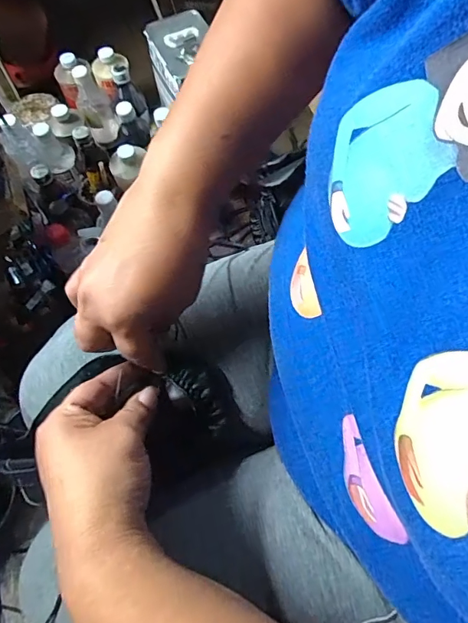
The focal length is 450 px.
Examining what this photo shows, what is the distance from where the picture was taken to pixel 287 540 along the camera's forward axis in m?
0.296

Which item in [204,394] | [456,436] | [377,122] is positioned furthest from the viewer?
[204,394]

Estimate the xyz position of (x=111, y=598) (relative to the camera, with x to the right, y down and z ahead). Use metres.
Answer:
(-0.054, 0.126, 0.205)

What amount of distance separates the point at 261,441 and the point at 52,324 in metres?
0.530

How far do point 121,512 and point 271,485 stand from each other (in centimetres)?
12.6

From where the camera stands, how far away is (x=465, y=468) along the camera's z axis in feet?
0.422

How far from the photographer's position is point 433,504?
139 mm

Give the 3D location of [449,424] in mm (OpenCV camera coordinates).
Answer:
(64, 33, 134)

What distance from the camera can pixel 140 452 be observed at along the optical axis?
0.266 m

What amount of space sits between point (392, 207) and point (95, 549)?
204mm

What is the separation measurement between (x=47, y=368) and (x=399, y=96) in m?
0.317

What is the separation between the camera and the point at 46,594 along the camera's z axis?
1.006 ft

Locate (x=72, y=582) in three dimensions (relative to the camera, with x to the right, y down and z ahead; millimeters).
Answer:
(-75, 125, 214)

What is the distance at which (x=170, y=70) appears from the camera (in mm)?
740

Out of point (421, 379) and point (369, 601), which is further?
point (369, 601)

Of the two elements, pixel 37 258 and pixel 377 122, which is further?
pixel 37 258

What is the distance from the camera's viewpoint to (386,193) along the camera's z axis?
156mm

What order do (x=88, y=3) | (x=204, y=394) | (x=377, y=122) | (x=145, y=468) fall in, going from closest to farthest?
(x=377, y=122) < (x=145, y=468) < (x=204, y=394) < (x=88, y=3)

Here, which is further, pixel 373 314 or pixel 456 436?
pixel 373 314

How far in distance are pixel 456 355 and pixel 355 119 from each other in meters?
0.092

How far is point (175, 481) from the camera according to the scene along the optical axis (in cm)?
34.2

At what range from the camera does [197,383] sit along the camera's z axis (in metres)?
0.330

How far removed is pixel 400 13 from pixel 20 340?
73.3 centimetres
